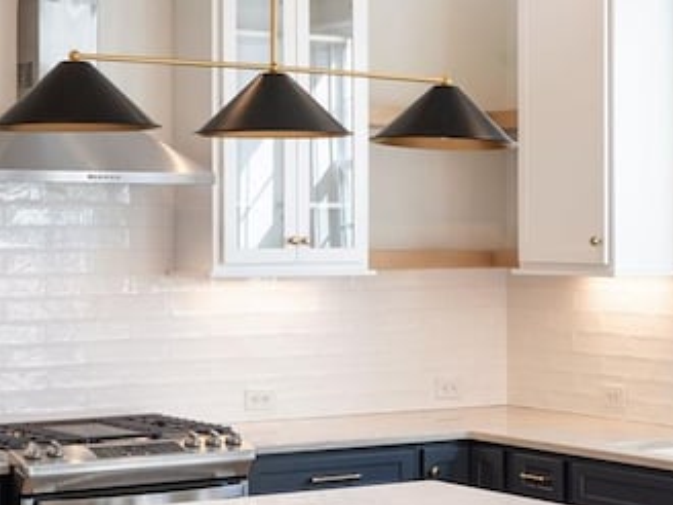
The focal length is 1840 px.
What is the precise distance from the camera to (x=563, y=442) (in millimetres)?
5920

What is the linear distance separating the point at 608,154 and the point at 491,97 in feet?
3.42

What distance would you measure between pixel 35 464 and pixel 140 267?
1171 millimetres

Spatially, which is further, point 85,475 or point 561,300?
point 561,300

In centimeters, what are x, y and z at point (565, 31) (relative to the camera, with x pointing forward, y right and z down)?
(633, 79, -76)

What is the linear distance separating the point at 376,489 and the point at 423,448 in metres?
1.55

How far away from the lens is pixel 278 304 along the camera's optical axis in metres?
6.65

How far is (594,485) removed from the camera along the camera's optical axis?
5757mm

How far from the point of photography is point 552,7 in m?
6.38

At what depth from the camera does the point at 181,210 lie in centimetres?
639

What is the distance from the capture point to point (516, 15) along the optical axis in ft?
23.6

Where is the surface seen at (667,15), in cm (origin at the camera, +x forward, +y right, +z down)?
(626, 114, -82)

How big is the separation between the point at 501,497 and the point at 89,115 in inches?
56.6

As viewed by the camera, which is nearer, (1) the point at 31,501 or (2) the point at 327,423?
(1) the point at 31,501

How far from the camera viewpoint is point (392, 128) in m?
4.36

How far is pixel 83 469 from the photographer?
5466mm

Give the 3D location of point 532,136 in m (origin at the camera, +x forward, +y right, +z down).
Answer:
(6.52, 0.70, -0.41)

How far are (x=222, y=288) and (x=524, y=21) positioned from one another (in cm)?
143

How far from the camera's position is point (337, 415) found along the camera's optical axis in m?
6.76

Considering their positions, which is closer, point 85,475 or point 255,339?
point 85,475

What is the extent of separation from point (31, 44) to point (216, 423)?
1.47 metres
